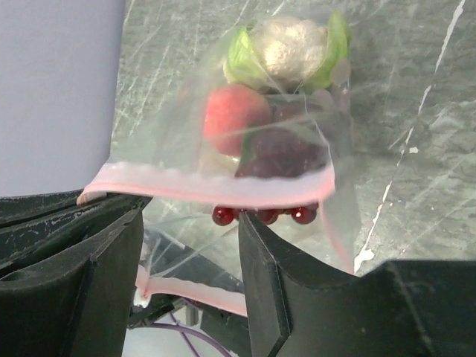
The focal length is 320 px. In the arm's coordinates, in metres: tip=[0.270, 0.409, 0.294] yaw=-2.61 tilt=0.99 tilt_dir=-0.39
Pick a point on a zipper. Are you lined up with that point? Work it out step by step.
Zipper: at (210, 186)
Spot straight below the gripper: (373, 168)
Offset right in the picture ≈ 0.000 m
Offset up in the picture ≈ 0.013 m (measured parallel to the ground, though from here the point appears below the landing spot)
Picture right, in the arm's axes = (cos(yaw), sin(yaw)) = (cos(-2.61), sin(-2.61)) = (-0.862, -0.507)
Picture up, in the arm's axes = (-sin(yaw), cos(yaw)) = (0.507, -0.862)
Move = offset right * picture right + offset up * picture up = 0.000 * (-0.862, -0.507) + 0.013 * (0.507, -0.862) = (0.007, -0.011) m
New position = tip + move = (0.270, 0.409) + (0.007, -0.011) = (0.277, 0.398) m
Length of the move = sqrt(0.007^2 + (-0.011)^2) = 0.013 m
Lined up (within 0.02 m)? 0.013 < 0.02, so yes
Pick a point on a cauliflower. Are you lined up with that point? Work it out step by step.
Cauliflower: at (288, 45)
Spot straight below the gripper: (373, 168)
Offset right in the picture ≈ -0.051 m
Offset up in the picture ≈ 0.118 m
Picture right, in the arm's axes = (cos(yaw), sin(yaw)) = (cos(-2.61), sin(-2.61)) = (-0.862, -0.507)
Picture up, in the arm's axes = (-sin(yaw), cos(yaw)) = (0.507, -0.862)
Move = offset right * picture right + offset up * picture up = -0.051 * (-0.862, -0.507) + 0.118 * (0.507, -0.862) = (0.104, -0.076) m
New position = tip + move = (0.270, 0.409) + (0.104, -0.076) = (0.374, 0.333) m
Length of the move = sqrt(0.104^2 + (-0.076)^2) = 0.129 m
Lined up (within 0.02 m)? 0.129 >= 0.02, so no
